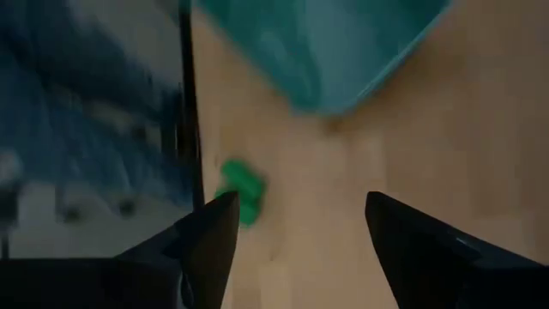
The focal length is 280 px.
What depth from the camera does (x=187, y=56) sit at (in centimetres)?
43.2

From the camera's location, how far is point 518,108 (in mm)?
290

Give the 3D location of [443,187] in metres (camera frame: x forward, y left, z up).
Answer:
(0.308, -0.187, -0.035)

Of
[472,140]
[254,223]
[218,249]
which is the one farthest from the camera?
[254,223]

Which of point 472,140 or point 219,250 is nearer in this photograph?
point 219,250

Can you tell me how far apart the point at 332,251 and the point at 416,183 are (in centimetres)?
12.8

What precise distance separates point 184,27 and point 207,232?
0.445 meters

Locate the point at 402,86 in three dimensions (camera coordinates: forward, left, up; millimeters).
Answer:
(328, -150, 82)

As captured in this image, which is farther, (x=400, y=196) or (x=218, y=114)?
(x=218, y=114)

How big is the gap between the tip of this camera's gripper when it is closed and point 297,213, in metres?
0.259

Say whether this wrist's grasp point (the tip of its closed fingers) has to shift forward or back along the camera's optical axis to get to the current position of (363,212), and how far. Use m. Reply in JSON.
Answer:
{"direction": "forward", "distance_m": 0.226}

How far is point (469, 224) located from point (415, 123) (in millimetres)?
124

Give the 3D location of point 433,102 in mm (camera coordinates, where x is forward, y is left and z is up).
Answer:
(317, -180, 61)

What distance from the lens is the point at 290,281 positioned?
0.359 m

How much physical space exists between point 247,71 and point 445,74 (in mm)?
249

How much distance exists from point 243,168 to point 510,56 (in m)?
0.331

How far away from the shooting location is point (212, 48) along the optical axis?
1.372 ft

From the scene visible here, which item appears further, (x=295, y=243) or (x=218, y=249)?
(x=295, y=243)

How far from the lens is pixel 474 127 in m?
0.302

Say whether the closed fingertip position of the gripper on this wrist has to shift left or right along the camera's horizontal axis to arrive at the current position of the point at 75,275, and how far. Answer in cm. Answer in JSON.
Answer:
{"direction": "left", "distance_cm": 3.6}

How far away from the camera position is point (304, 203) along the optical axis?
359 millimetres

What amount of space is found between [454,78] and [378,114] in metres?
0.089

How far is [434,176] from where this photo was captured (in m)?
0.312

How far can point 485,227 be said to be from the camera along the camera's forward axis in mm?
294

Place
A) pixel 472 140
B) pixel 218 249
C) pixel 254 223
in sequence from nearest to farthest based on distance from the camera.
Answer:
pixel 218 249
pixel 472 140
pixel 254 223

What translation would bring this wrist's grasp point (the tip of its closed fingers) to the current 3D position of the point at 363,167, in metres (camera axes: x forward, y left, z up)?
(0.229, -0.095, 0.004)

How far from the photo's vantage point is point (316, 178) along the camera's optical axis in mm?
356
